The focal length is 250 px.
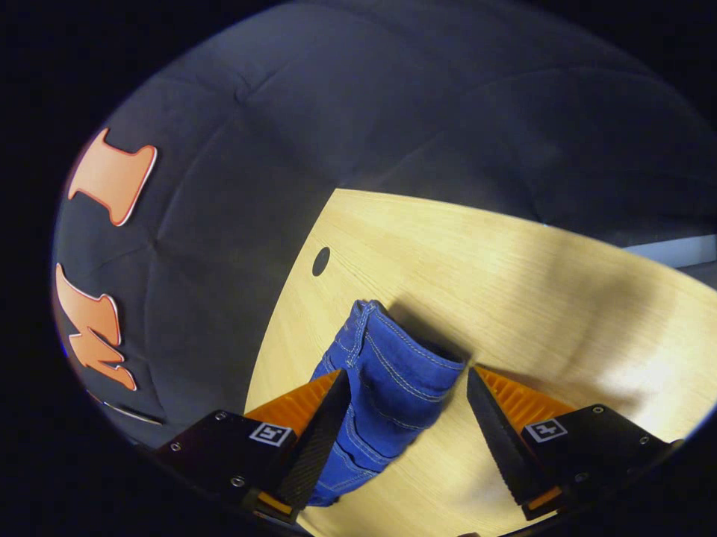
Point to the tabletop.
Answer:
(557,298)

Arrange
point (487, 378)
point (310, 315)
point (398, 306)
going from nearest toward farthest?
1. point (487, 378)
2. point (398, 306)
3. point (310, 315)

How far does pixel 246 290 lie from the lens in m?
0.500

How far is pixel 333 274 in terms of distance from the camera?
0.356 meters

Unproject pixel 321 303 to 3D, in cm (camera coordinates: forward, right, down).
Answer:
(36.1, -5.8, 6.1)

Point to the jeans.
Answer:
(385,374)

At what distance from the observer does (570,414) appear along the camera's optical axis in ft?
0.162

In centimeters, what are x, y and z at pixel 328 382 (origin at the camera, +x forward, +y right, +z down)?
(12.8, -2.0, 7.7)

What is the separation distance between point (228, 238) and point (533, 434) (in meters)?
0.508

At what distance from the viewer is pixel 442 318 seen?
181 millimetres

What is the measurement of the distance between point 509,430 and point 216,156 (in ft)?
1.658

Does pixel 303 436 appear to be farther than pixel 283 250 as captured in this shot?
No

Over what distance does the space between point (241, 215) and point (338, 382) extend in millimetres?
397

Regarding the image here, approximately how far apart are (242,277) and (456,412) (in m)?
0.482

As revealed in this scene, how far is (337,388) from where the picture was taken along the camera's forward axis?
12.6 cm

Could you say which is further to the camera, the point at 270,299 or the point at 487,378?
the point at 270,299

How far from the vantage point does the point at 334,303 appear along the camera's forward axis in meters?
0.330

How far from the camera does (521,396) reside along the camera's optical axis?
3.24 inches

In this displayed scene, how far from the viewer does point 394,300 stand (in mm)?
233
